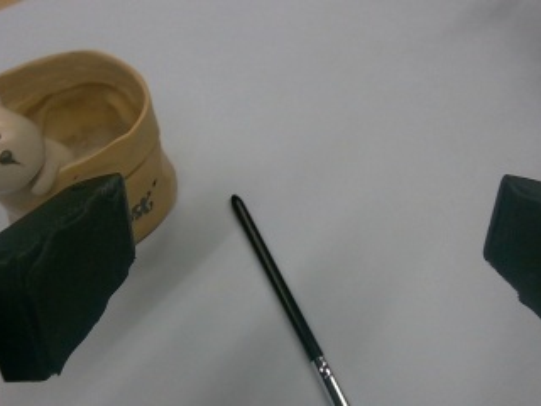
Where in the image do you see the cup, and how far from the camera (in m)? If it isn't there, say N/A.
(93,127), 0.204 meters
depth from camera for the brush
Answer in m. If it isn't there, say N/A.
Around 0.194 meters
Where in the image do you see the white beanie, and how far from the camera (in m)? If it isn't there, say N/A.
N/A
